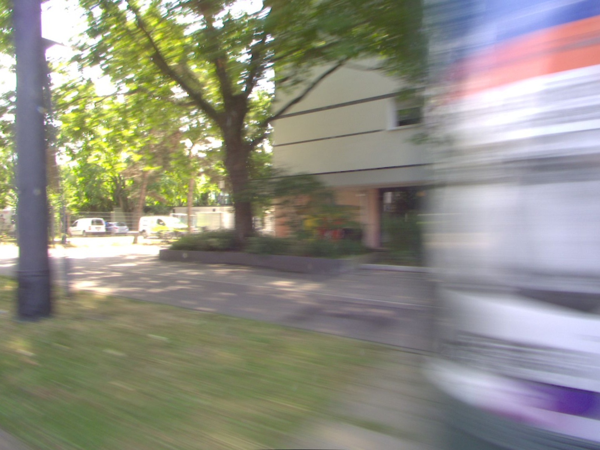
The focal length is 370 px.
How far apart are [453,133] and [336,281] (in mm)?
5888

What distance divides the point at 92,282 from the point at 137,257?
4.81 meters

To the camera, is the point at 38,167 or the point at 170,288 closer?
the point at 38,167

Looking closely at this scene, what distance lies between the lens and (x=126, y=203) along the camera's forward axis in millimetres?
46733

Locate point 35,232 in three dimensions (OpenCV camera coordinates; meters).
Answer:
(-3.91, 0.11, 5.41)

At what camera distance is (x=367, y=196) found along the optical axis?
1577 centimetres

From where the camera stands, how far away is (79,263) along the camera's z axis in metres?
11.3

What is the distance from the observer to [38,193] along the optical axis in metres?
5.48

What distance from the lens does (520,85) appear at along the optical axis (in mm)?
1728

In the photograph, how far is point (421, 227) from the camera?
931 cm

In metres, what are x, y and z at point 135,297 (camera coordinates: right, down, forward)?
(-2.92, 1.26, 6.53)

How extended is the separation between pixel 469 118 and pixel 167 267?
9.46 metres

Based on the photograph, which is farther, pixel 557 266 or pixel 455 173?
pixel 455 173

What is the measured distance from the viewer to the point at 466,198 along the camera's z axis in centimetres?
206

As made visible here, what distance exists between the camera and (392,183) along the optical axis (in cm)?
1372

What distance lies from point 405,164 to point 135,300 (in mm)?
11702

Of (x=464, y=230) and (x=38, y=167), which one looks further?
(x=38, y=167)

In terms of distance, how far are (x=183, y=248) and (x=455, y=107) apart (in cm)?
1098

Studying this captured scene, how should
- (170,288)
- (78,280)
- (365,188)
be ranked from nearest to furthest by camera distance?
(170,288)
(78,280)
(365,188)

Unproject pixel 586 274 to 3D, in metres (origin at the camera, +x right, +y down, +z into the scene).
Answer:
(1.20, 0.20, 1.55)

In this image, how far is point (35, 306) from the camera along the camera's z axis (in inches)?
212

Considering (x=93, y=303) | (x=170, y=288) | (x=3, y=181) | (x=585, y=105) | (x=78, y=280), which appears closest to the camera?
(x=585, y=105)

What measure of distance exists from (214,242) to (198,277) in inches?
94.7
